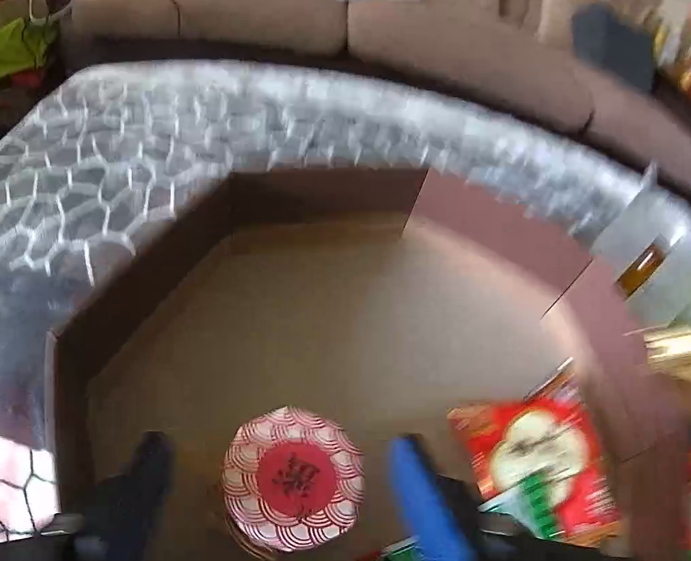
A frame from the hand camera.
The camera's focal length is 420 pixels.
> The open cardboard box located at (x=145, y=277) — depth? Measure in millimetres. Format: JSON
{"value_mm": 148}
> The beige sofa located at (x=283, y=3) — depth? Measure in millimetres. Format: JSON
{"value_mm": 750}
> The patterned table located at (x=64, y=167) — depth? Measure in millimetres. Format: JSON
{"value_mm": 254}
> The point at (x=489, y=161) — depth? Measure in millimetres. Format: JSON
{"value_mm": 380}
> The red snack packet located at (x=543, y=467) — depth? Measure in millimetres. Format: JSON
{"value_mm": 149}
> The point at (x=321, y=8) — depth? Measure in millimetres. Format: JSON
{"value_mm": 772}
